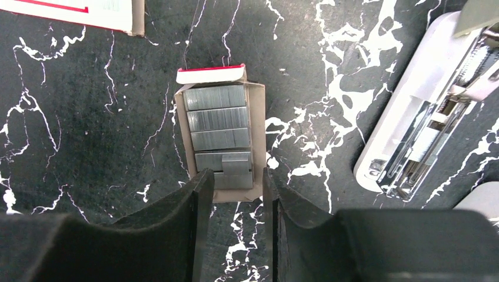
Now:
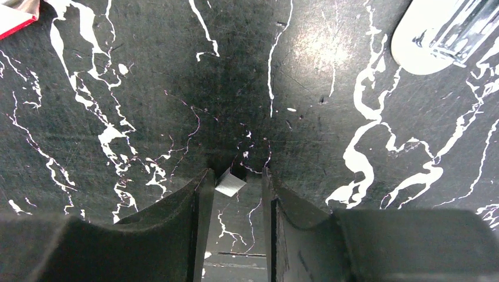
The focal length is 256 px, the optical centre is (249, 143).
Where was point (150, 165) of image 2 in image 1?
[252, 270]
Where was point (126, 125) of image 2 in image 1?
[252, 244]
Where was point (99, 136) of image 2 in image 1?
[229, 247]
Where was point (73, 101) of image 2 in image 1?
[227, 225]
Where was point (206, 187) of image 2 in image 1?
on the gripper
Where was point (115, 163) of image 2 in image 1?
[228, 264]
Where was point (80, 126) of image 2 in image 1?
[222, 239]
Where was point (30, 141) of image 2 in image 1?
hidden
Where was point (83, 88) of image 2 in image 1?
[240, 220]
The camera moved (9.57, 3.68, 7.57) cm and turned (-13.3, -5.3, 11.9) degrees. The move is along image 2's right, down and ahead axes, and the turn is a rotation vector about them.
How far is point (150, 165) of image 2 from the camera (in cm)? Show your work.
In image 1: (252, 270)
Lens distortion: small
Corrected for the turn = (252, 270) rotated by (13.3, 5.3, -11.9) degrees = (293, 198)
Disparity in x = 293 - 150 = 143 px
Pixels from centre = 293 - 249 = 44 px
Depth = (focal length * move right - pixels from centre * move ahead) / disparity = (256 * 9.57 - 44 * 7.57) / 143 = (2449.92 - 333.08) / 143 = 2116.84 / 143 = 14.8 cm
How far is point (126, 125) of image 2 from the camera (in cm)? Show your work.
In image 1: (252, 244)
Lens distortion: small
Corrected for the turn = (252, 244) rotated by (13.3, 5.3, -11.9) degrees = (289, 176)
Disparity in x = 289 - 126 = 163 px
Pixels from centre = 289 - 249 = 40 px
Depth = (focal length * move right - pixels from centre * move ahead) / disparity = (256 * 9.57 - 40 * 7.57) / 163 = (2449.92 - 302.8) / 163 = 2147.12 / 163 = 13.2 cm
